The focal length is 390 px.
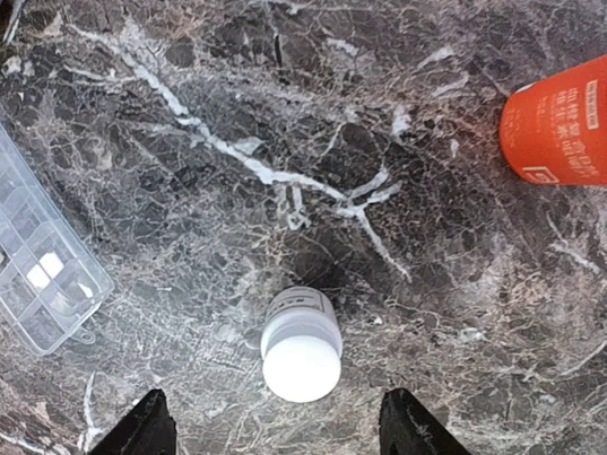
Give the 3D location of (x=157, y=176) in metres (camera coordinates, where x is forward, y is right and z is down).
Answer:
(0.182, -0.072, -0.025)

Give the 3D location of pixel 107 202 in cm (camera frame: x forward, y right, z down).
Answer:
(18.3, -10.1, -1.2)

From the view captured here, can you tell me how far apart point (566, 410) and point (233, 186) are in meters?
0.265

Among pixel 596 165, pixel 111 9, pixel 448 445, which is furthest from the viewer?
pixel 111 9

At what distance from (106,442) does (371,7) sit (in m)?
0.205

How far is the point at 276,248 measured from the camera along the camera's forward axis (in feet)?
0.617

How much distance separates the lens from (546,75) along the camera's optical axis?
0.179 meters

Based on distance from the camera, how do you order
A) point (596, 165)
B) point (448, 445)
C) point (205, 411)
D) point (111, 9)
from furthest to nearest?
point (205, 411) > point (111, 9) > point (596, 165) > point (448, 445)

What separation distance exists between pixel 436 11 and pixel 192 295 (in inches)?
7.70

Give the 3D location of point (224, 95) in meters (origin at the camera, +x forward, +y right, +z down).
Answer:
(0.177, -0.038, -0.064)

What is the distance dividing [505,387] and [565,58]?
200 millimetres

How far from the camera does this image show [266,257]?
0.188 metres

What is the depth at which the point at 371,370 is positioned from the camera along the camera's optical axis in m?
0.198

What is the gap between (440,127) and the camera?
182mm

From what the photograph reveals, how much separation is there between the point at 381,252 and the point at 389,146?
52mm

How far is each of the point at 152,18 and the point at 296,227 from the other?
0.436 ft

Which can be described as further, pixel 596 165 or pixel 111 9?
pixel 111 9

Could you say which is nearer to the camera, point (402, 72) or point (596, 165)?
point (596, 165)

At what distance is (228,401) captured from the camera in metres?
0.199

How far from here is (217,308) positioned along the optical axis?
0.191 m

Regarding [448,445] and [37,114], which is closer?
[448,445]

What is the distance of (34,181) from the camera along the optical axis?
0.586ft

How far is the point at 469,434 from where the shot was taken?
0.206 m
